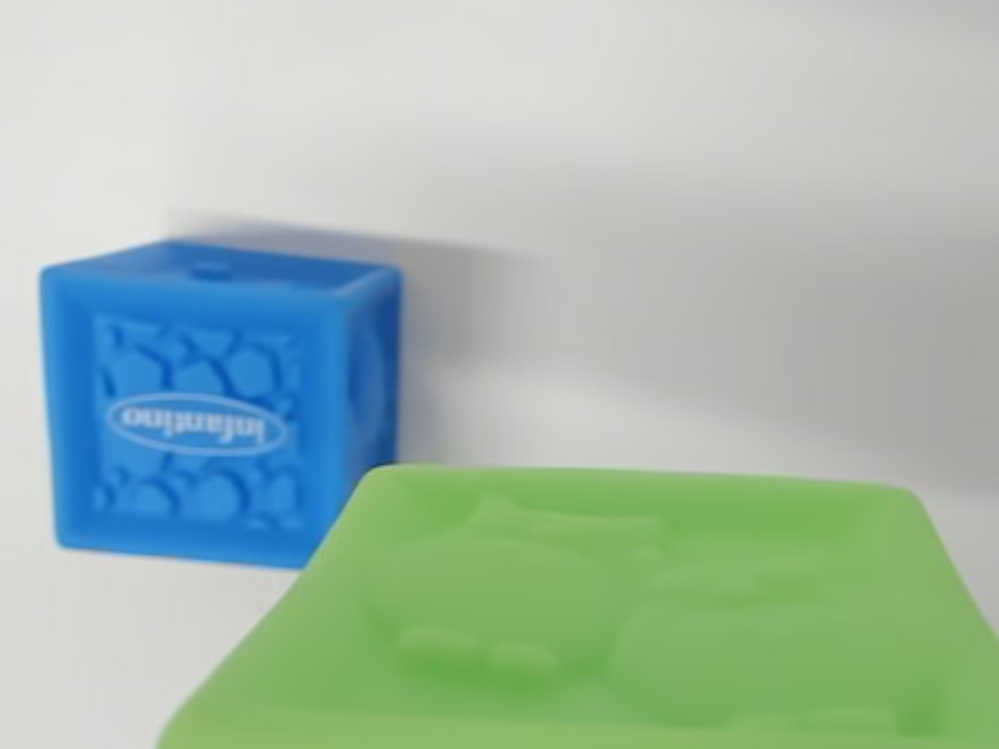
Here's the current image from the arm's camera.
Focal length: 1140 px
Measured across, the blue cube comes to 6.7 centimeters.
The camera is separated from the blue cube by 20.6 centimeters.
